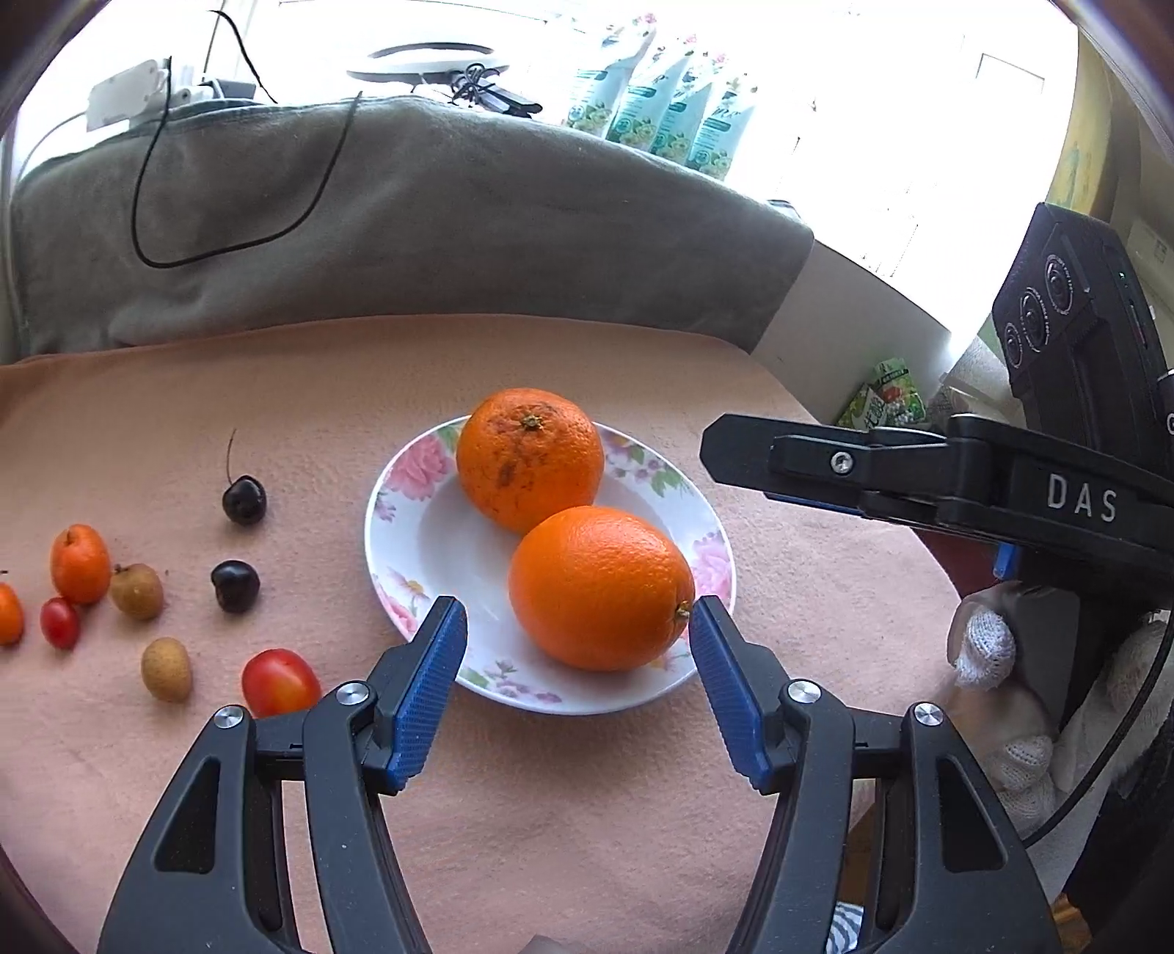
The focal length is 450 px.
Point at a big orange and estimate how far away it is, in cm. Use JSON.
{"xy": [601, 588], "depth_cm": 14.8}
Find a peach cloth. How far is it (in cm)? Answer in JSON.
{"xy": [609, 833], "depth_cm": 13.9}
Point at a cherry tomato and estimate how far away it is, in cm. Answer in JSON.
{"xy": [279, 684], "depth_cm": 12.4}
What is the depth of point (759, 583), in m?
0.26
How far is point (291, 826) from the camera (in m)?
0.10
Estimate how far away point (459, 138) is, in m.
0.24
